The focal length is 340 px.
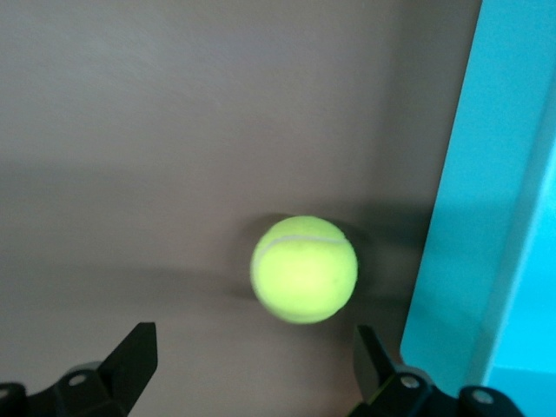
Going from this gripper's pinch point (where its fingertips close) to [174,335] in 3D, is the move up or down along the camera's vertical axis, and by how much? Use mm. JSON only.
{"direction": "down", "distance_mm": 37}

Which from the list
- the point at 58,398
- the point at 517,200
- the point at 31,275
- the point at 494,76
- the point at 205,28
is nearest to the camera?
the point at 58,398

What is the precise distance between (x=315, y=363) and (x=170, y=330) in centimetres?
11.7

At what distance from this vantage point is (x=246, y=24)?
0.699ft

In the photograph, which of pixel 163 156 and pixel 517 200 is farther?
pixel 163 156

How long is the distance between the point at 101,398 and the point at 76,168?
17.8 cm

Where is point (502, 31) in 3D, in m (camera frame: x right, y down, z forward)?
(0.125, -0.100, 0.187)

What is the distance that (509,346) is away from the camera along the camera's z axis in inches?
10.74

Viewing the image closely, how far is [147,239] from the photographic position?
24.0 centimetres

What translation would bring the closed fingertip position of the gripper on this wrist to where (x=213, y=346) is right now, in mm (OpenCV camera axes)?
(-41, 46, 97)

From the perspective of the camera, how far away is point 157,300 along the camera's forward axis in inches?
9.86

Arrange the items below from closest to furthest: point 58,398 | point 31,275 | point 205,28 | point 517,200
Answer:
point 58,398 < point 517,200 < point 205,28 < point 31,275

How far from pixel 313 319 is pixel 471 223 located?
106mm

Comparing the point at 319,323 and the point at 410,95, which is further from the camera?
the point at 319,323

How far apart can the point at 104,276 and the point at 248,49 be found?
0.189 meters

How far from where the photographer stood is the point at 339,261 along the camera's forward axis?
0.636 ft

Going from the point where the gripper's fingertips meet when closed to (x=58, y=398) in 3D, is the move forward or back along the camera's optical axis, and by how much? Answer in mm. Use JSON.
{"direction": "back", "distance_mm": 66}

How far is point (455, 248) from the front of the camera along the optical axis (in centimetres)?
20.4

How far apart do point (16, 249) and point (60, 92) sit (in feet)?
0.382

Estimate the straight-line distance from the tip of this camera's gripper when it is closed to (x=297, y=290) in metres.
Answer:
0.035

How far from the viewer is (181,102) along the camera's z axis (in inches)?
8.72

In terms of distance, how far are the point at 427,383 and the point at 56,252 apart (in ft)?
0.816

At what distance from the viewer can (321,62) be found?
0.220 meters

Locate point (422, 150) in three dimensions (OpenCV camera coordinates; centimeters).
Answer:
(10.0, -4.2, 23.5)

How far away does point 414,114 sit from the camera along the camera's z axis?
0.229m

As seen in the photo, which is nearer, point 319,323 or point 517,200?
point 517,200

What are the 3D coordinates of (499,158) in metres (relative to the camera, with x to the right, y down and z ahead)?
(0.114, -0.027, 0.174)
